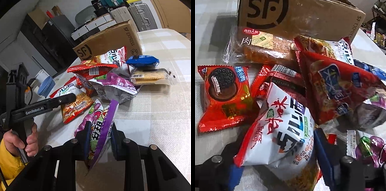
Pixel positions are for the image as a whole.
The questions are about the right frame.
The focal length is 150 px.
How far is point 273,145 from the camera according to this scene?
0.089 metres

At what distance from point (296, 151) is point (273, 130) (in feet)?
0.066

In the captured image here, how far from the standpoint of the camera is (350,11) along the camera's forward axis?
0.187 metres

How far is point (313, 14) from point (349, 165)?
7.57 inches

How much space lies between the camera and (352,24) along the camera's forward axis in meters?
0.208

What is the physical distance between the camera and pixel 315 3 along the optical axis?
17.0 cm

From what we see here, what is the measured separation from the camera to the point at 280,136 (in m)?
0.089

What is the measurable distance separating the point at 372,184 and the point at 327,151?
0.037m

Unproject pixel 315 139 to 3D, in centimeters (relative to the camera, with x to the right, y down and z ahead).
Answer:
(1.8, 3.2, 10.1)

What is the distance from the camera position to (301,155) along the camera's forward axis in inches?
3.54

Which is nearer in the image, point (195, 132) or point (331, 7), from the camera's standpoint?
point (195, 132)

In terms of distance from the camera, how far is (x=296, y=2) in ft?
0.545

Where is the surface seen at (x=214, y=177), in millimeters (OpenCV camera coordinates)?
(-38, 43, 59)

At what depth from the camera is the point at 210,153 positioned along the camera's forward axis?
0.113 meters

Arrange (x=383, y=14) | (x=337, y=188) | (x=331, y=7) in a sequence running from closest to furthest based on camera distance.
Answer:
1. (x=337, y=188)
2. (x=331, y=7)
3. (x=383, y=14)

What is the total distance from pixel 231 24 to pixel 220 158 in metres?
0.272

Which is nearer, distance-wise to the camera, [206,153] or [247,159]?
[247,159]
